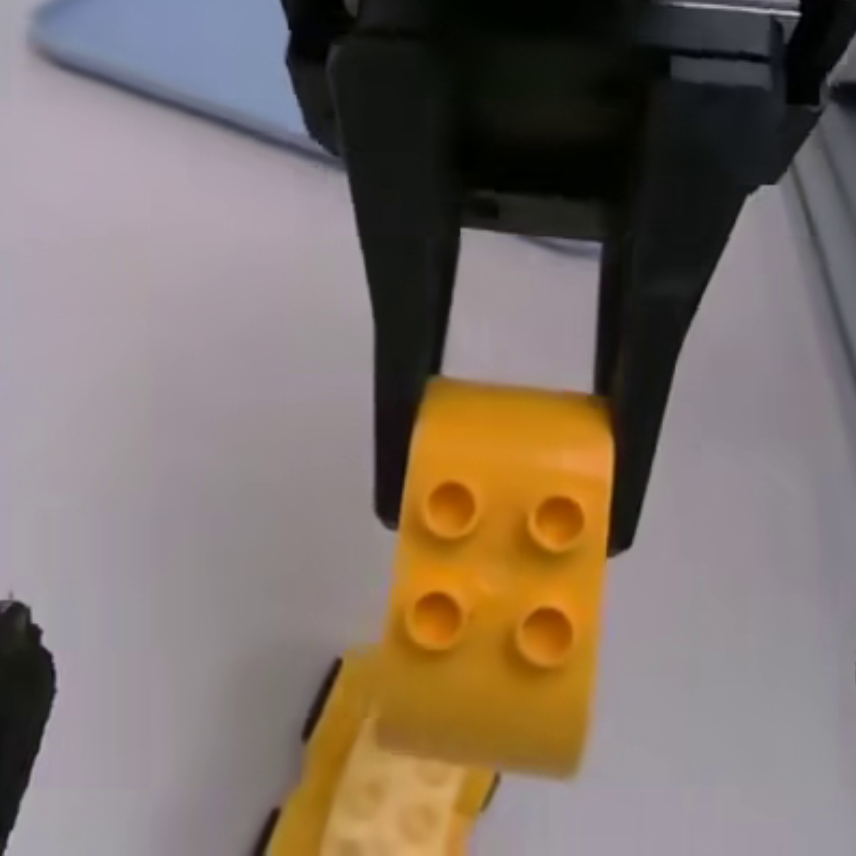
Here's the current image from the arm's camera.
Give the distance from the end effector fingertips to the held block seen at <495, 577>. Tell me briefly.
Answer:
2.9 cm away.
